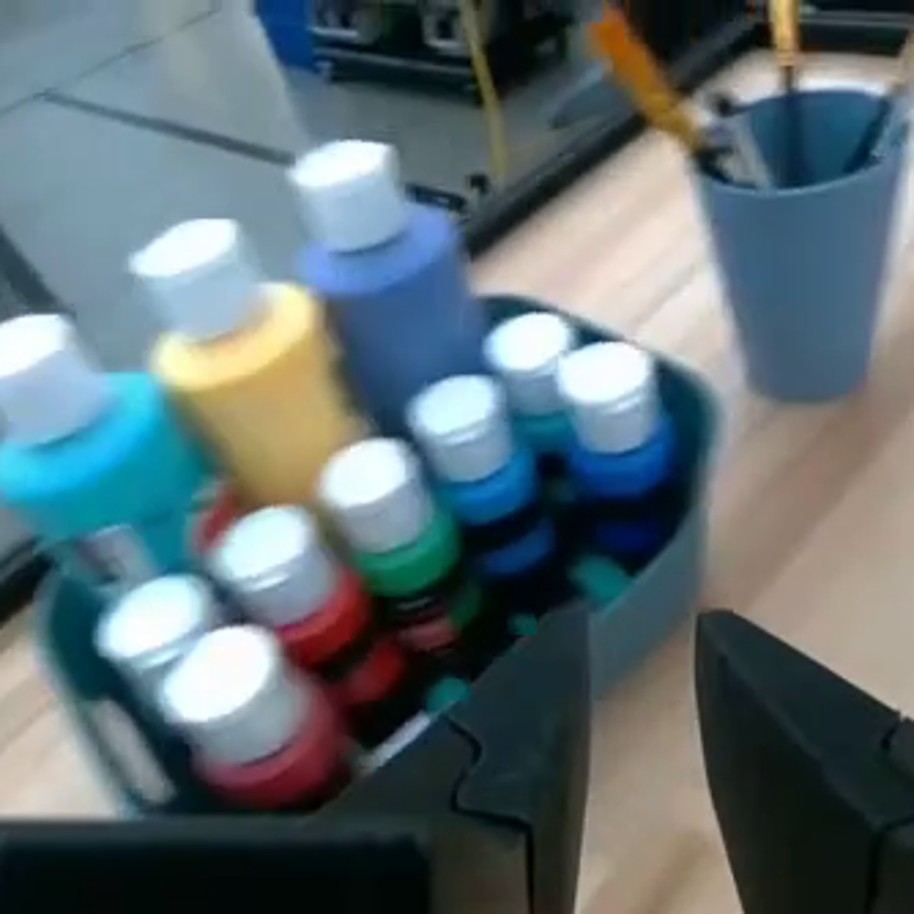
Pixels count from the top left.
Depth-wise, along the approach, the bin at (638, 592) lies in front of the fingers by 6.0 in.
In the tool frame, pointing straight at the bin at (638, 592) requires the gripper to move down.
